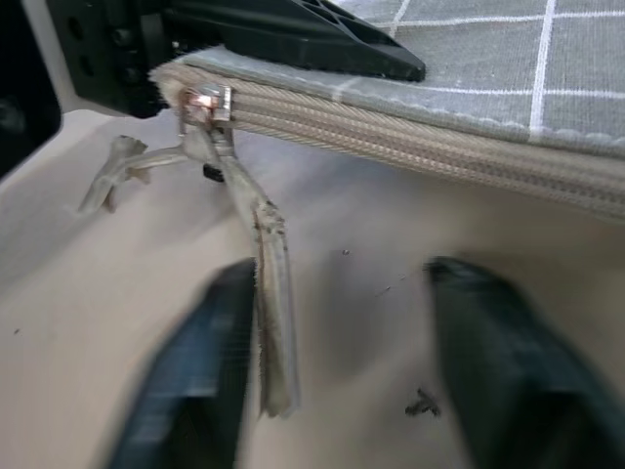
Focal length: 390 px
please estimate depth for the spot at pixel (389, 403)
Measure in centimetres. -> 8.6 cm
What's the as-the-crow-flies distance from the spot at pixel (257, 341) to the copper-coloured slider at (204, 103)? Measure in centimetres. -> 6.2 cm
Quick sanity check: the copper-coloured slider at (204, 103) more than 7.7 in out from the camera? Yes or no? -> no
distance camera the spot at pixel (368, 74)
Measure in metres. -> 0.095 m
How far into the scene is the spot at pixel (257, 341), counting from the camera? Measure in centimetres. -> 8.6 cm
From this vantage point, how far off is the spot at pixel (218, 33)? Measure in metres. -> 0.102 m
